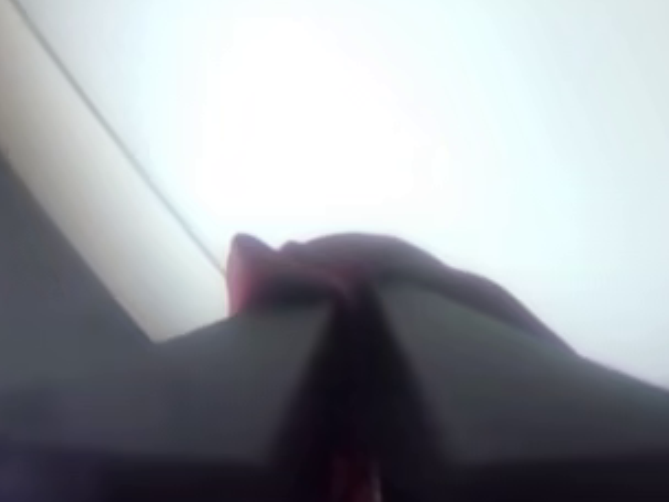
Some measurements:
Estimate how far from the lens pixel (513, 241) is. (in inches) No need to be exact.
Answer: 39 inches
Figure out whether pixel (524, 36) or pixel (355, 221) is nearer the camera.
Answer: pixel (524, 36)
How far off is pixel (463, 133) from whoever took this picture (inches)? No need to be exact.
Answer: 36 inches
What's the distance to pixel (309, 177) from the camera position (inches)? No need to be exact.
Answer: 45 inches
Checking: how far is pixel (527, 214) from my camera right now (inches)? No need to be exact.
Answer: 37 inches
